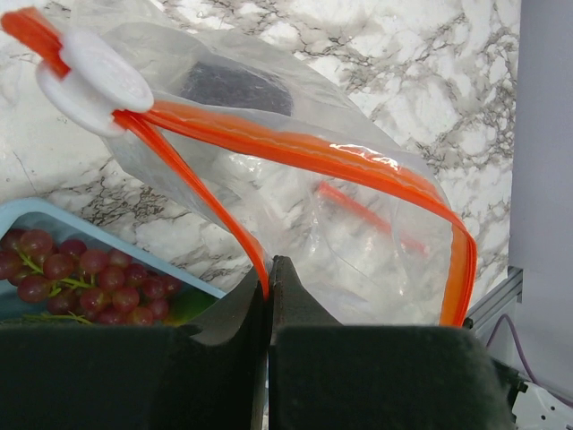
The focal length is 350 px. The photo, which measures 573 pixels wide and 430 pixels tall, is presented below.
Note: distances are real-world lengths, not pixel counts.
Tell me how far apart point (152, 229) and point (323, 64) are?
244 mm

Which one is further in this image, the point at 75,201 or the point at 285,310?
the point at 75,201

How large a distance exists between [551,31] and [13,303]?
0.82 metres

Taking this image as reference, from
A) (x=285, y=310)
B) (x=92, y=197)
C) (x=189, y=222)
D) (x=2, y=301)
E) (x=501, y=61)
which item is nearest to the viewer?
(x=285, y=310)

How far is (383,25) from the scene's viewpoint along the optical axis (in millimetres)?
412

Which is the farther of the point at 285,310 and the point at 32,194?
the point at 32,194

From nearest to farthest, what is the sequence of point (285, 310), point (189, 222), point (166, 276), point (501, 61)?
point (285, 310) → point (166, 276) → point (189, 222) → point (501, 61)

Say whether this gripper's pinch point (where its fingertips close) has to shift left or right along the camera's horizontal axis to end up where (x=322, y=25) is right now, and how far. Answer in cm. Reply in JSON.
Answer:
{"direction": "right", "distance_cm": 4.2}

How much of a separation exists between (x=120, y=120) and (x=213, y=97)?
0.18 m

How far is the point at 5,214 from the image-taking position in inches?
6.93

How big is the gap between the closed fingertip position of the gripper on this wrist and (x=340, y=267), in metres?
0.28

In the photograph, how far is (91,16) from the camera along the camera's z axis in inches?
9.77

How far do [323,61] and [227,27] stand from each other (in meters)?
0.11

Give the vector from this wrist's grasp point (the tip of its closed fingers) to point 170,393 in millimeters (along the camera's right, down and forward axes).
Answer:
(-4, -2, -116)

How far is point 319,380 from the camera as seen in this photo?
1.18 inches

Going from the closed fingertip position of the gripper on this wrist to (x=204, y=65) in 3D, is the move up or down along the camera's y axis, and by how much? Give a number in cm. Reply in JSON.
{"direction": "up", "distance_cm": 13.2}

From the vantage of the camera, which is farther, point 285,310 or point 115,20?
point 115,20

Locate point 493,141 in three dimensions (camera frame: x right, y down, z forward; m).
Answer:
(0.360, -0.139, 0.615)

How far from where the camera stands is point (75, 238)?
0.846ft

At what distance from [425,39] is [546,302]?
25.35 inches

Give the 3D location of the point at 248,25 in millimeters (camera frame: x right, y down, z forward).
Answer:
(-38, -177, 318)

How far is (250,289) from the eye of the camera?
0.10 metres

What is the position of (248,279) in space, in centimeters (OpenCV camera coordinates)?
(-1.3, 1.9, 11.4)

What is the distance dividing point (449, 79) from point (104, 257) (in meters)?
0.50

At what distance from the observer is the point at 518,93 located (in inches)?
25.33

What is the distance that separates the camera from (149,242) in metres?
0.30

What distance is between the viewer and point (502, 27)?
0.56 m
